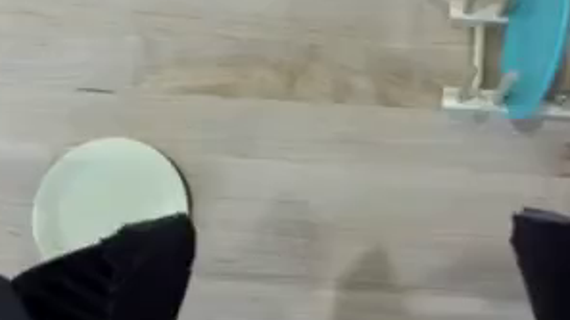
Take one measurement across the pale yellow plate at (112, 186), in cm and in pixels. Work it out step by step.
True size ≈ 10.8 cm
Edges: (34, 212), (171, 165)
Apparent size = √((171 - 34)² + (212 - 165)²) = 145 px
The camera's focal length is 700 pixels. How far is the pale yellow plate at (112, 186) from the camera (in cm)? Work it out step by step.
Distance = focal length · true size / apparent size = 700 · 10.8 / 145 = 52.1 cm
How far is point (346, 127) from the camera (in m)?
0.523
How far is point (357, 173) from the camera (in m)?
0.517
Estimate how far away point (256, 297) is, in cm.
50.4
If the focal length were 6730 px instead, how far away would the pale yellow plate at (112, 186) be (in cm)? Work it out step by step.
Distance = focal length · true size / apparent size = 6730 · 10.8 / 145 = 501.3 cm
